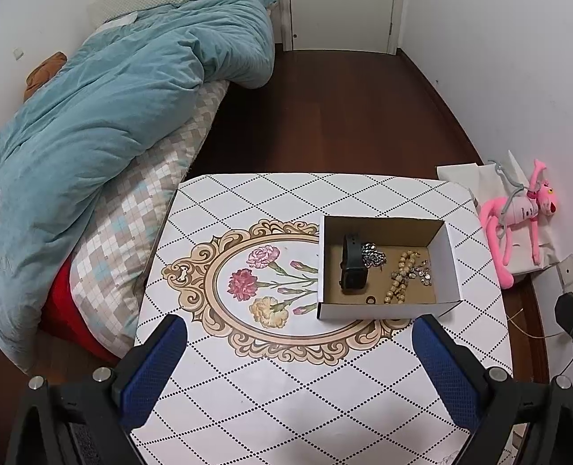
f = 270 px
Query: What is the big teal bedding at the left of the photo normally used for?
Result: keeping warm in bed
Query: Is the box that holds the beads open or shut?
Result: open
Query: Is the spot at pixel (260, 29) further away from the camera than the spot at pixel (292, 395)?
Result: Yes.
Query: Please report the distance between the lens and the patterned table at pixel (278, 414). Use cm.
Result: Approximately 28.4 cm.
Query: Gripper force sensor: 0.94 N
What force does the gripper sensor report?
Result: 0.94 N
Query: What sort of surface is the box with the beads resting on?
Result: It is resting on a white surface with a diamond grid and a floral design.
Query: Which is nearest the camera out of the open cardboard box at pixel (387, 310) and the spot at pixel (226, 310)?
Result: The open cardboard box at pixel (387, 310).
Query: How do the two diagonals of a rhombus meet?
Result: They cross at right angles and cut each other in half.
